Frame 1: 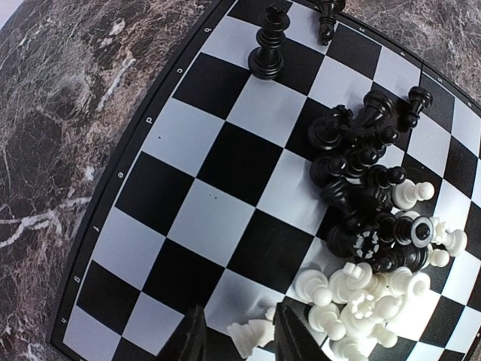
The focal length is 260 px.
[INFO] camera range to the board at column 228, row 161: 0.122m
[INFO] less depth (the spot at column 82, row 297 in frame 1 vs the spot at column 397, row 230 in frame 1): The spot at column 397, row 230 in frame 1
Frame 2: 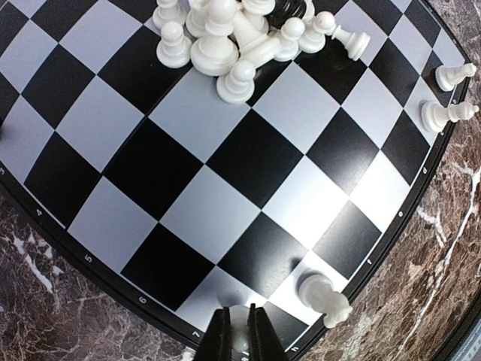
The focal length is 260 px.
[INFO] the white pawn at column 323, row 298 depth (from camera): 0.101m
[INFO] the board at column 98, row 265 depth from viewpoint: 0.104m
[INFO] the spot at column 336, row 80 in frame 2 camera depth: 0.113m
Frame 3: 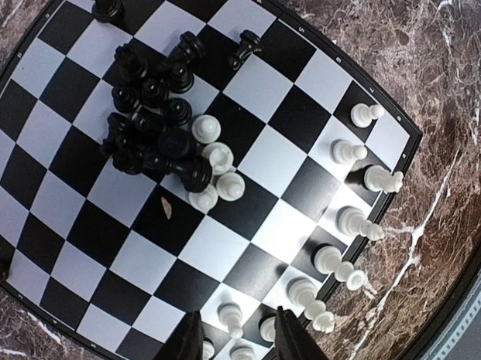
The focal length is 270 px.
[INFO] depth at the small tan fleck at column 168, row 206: 0.147m
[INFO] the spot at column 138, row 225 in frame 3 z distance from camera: 0.145m
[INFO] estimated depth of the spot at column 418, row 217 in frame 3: 0.202m
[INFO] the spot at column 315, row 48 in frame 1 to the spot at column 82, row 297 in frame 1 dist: 0.192m
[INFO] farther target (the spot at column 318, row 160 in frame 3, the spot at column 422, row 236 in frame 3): The spot at column 422, row 236 in frame 3
